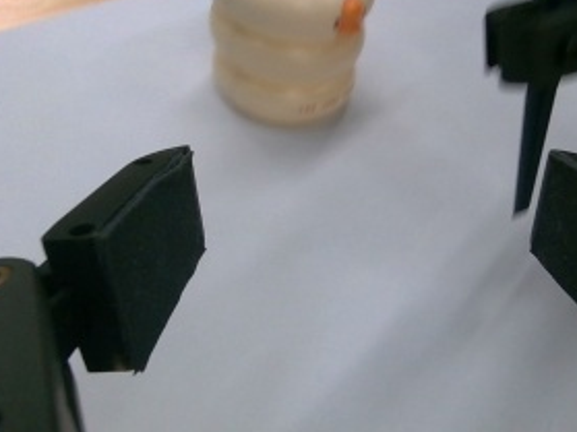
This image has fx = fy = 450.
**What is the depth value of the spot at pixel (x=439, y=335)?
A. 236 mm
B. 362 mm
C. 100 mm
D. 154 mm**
A

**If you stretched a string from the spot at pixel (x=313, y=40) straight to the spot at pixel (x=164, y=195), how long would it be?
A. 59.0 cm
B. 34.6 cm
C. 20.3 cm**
C

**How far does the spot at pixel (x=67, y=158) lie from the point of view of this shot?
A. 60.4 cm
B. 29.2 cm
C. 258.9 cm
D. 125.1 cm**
B

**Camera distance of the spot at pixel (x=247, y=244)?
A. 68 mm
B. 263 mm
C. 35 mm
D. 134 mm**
B

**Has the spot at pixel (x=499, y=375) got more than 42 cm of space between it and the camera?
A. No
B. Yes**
A

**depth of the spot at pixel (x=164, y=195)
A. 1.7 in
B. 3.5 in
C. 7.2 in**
B

